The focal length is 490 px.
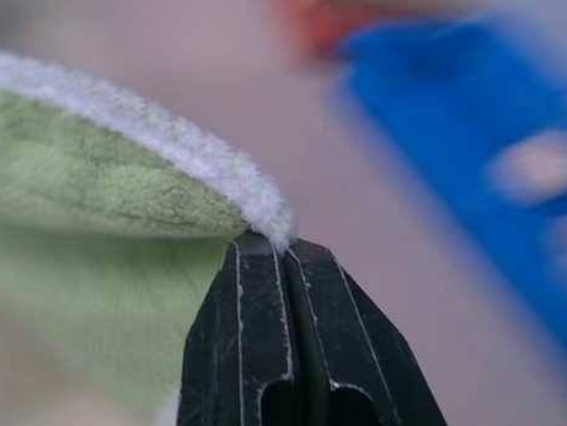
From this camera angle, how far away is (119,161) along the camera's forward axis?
0.09 meters

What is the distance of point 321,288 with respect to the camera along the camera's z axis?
2.95 inches

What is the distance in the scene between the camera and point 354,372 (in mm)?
63

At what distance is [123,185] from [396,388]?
0.202 feet

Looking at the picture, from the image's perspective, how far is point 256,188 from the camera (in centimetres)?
9.1

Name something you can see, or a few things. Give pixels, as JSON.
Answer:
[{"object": "towel", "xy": [32, 171]}]

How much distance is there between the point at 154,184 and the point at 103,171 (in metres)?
0.01

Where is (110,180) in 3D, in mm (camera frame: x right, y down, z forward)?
(-35, -7, 95)

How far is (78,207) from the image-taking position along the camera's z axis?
0.314 feet

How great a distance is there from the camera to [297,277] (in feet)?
0.26

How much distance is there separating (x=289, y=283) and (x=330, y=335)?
1.3 centimetres

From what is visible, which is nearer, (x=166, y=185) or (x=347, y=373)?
(x=347, y=373)

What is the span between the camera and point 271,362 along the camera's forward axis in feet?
0.20

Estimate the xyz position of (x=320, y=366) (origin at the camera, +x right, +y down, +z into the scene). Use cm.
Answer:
(0.5, 1.9, 6.4)

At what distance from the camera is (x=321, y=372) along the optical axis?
6.3cm

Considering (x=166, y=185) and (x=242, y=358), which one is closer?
(x=242, y=358)

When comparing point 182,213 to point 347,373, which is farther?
point 182,213
